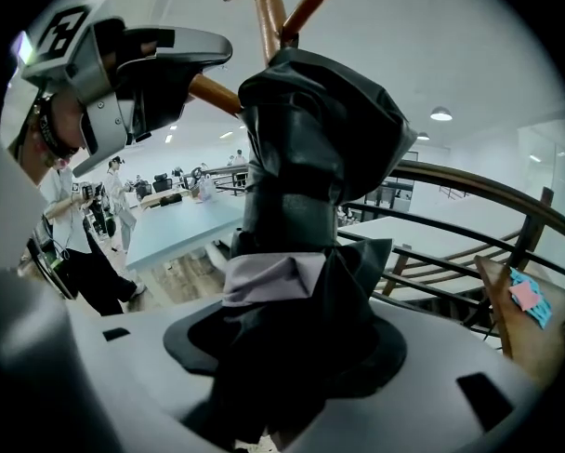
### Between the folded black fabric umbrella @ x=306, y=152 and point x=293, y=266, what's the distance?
roughly 67mm

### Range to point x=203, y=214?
792mm from the camera.

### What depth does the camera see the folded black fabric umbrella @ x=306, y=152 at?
Close to 78mm.

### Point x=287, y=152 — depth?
I'd say 77mm.

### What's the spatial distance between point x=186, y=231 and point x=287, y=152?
My estimate is 695mm.

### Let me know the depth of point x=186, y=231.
Around 591mm.

